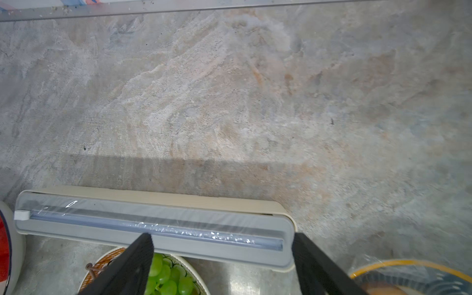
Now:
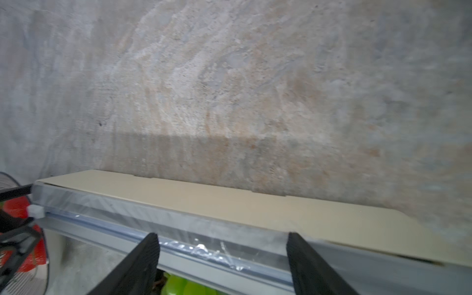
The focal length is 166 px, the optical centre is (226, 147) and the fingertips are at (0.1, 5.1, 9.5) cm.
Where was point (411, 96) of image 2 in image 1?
[278, 138]
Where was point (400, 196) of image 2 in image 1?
[279, 192]
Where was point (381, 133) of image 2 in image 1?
[267, 157]
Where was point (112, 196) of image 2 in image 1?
[97, 197]
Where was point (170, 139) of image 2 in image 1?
[143, 160]
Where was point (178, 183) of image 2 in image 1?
[147, 192]
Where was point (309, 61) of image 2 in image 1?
[231, 116]
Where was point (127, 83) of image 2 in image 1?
[113, 119]
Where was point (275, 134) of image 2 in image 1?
[214, 157]
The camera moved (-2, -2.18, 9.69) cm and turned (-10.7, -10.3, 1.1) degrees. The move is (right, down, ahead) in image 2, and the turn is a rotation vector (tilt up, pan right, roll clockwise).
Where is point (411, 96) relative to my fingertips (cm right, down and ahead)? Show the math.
In image 1: (278, 138)
Lens distortion: small
Without the rotation = (278, 138) rotated by (10.7, 10.3, -1.1) degrees = (315, 103)
Disparity in x = 315 − 411 = -96 px
Pixels from centre = 315 − 226 = 89 px
Depth = (focal length × move right − pixels from centre × move ahead) ÷ disparity = (166 × (-2) − 89 × 9.69) ÷ (-96) = (-332 − 862.41) ÷ (-96) = -1194.41 ÷ (-96) = 12.4 cm
Right of the camera ≈ 13.9 cm
Down from the camera ≈ -3.6 cm
Offset = (right, down, depth) − fingertips = (13.9, -3.6, 12.4) − (0.1, 5.1, 9.5) = (13.8, -8.7, 2.9) cm
Is that point where the fingertips would close? no
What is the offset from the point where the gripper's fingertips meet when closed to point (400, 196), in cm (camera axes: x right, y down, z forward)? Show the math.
In image 1: (279, 192)
Lens distortion: small
Without the rotation = (279, 192) rotated by (10.7, 10.3, -1.1) degrees = (313, 161)
Disparity in x = 313 − 400 = -87 px
Pixels from centre = 313 − 226 = 87 px
Depth = (focal length × move right − pixels from centre × move ahead) ÷ disparity = (166 × (-2) − 87 × 9.69) ÷ (-87) = (-332 − 843.03) ÷ (-87) = -1175.03 ÷ (-87) = 13.5 cm
Right of the camera ≈ 14.3 cm
Down from the camera ≈ 3.8 cm
Offset = (right, down, depth) − fingertips = (14.3, 3.8, 13.5) − (0.1, 5.1, 9.5) = (14.2, -1.3, 4.0) cm
Is that point where the fingertips would close? no
